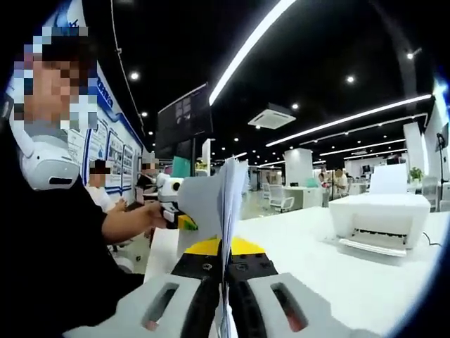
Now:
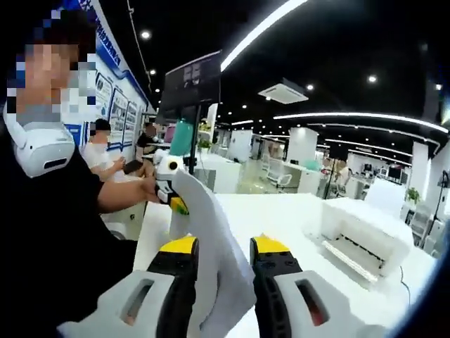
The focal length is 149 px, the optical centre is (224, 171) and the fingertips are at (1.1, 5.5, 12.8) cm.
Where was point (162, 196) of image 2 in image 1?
[168, 215]
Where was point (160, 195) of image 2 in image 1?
[166, 215]
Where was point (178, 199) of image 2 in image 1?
[185, 216]
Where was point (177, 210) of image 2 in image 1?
[185, 227]
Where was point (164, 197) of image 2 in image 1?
[171, 216]
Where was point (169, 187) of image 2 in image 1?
[174, 207]
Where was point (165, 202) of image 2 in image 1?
[172, 222]
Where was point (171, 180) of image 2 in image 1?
[176, 201]
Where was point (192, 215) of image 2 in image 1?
[200, 229]
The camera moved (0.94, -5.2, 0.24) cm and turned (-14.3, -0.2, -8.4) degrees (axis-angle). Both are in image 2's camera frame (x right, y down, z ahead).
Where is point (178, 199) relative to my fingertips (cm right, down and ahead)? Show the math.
In image 1: (185, 216)
Lens distortion: small
Without the rotation = (185, 216) rotated by (14.3, 0.2, 8.4) degrees = (184, 172)
Shift in y = 172 - 199 = -27 px
Pixels from centre = 172 - 171 = 1 px
Depth = (focal length × move down - pixels from centre × move ahead) / shift = (149 × (-5.2) - 1 × 0.24) / (-27) = (-774.8 - 0.24) / (-27) = -775.04 / (-27) = 28.7 cm
Right of the camera ≈ -9.3 cm
Down from the camera ≈ 5.7 cm
Offset = (right, down, depth) - fingertips = (-9.3, 5.7, 28.7) - (1.1, 5.5, 12.8) = (-10.4, 0.2, 15.9) cm
Between the fingers? no
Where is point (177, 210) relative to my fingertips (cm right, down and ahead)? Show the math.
In image 1: (185, 227)
Lens distortion: small
Without the rotation = (185, 227) rotated by (14.3, 0.2, 8.4) degrees = (183, 182)
Shift in y = 182 - 210 = -28 px
Pixels from centre = 182 - 171 = 11 px
Depth = (focal length × move down - pixels from centre × move ahead) / shift = (149 × (-5.2) - 11 × 0.24) / (-28) = (-774.8 - 2.64) / (-28) = -777.44 / (-28) = 27.8 cm
Right of the camera ≈ -9.3 cm
Down from the camera ≈ 7.7 cm
Offset = (right, down, depth) - fingertips = (-9.3, 7.7, 27.8) - (1.1, 5.5, 12.8) = (-10.4, 2.2, 15.0) cm
Between the fingers? no
